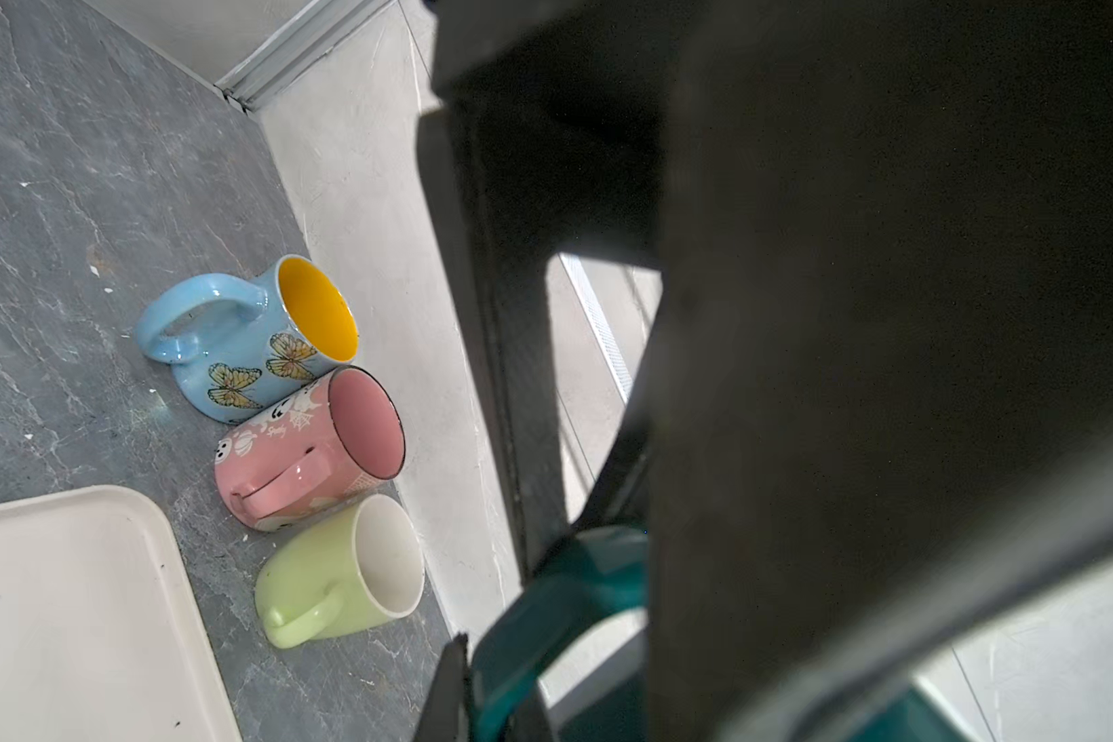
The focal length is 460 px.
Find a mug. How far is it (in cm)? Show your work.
Location: (270, 334)
Endpoints: (213, 273), (282, 397)
Apparent size = sqrt((282 - 213)**2 + (397 - 273)**2) = 142 px
Real size ~ 9.2 cm
Distance = focal length * real size / apparent size = 460 * 9.2 / 142 = 29.8 cm
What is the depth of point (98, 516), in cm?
26.0
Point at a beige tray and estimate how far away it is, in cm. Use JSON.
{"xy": [45, 687], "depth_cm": 21.5}
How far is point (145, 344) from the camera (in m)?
0.290
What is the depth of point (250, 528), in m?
0.352
